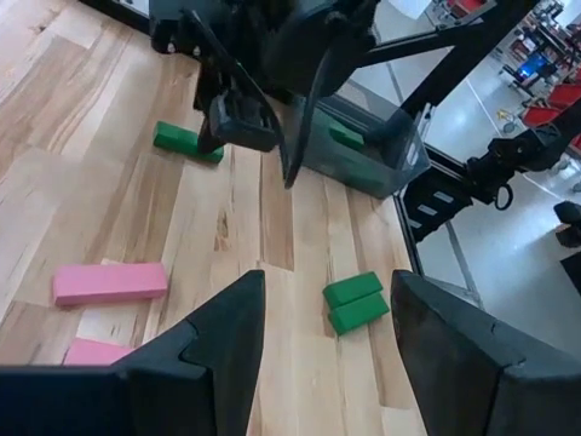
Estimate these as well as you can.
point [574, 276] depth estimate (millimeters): 3079
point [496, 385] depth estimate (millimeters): 60
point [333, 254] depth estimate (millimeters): 454
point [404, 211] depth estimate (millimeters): 597
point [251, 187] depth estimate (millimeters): 449
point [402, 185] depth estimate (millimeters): 569
